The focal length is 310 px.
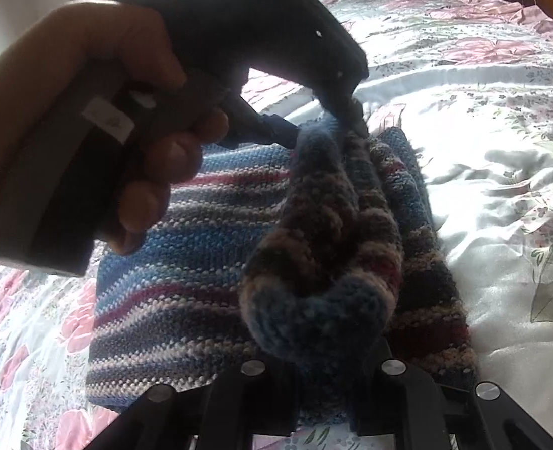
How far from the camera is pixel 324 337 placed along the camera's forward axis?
2.91 inches

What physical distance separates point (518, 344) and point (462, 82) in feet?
0.910

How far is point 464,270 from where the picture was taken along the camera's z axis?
0.444 feet

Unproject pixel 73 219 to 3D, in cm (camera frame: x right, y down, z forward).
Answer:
(-5.8, -0.2, 7.4)

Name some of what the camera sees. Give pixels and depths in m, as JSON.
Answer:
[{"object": "flowered satin bedspread", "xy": [547, 198], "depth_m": 0.133}, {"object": "striped knitted sweater", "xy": [181, 270], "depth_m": 0.148}]

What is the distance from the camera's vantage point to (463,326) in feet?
0.346

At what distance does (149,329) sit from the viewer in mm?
130

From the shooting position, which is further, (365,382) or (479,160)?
(479,160)

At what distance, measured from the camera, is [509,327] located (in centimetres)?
10.8

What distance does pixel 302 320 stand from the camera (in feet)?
0.245

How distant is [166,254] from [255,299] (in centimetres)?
9.3

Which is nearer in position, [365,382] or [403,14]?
[365,382]

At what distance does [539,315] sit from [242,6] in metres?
0.185

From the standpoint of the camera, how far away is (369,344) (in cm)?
8.0

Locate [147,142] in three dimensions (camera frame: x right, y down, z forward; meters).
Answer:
(-0.043, -0.026, 0.092)

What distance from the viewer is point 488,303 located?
0.120 m

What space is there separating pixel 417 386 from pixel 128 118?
11.5cm

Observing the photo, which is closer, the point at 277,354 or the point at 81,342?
the point at 277,354
